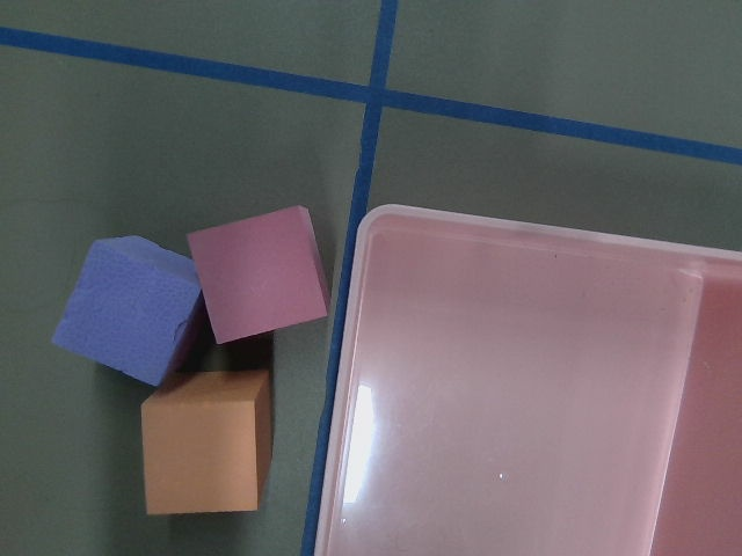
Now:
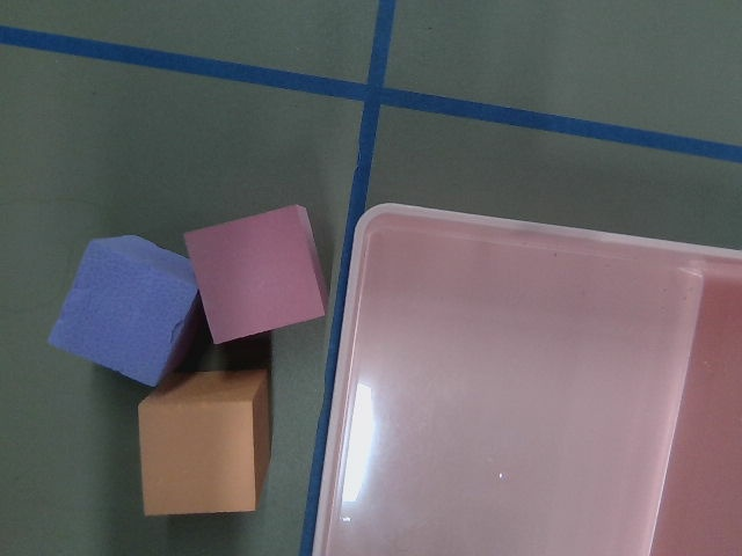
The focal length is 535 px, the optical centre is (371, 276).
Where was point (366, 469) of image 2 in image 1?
[368, 469]
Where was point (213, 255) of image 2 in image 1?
[216, 256]
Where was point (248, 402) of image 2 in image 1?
[250, 402]
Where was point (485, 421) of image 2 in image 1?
[485, 421]
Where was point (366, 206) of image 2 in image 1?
[368, 207]
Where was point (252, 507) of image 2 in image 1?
[253, 507]
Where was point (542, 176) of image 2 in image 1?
[542, 178]
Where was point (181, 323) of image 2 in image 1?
[184, 323]
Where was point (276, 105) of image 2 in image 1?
[278, 107]
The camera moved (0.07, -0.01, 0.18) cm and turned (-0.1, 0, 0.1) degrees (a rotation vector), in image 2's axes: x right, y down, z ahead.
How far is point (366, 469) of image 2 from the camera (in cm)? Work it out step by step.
Match in image 1: (368, 469)
Lens distortion: small
With the camera's turn undone = (368, 469) rotated by (0.1, 0, -0.1) degrees = (368, 468)
Shift in x = 368 - 366 = 2 px, too small to triangulate
Depth ≈ 35.3 cm
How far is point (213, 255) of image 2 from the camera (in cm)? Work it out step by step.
Match in image 1: (216, 256)
Lens distortion: small
With the camera's turn undone = (216, 256) rotated by (0.1, 0, -0.1) degrees = (216, 255)
Shift in x = 216 - 213 = 3 px, too small to triangulate
Depth ≈ 27.6 cm
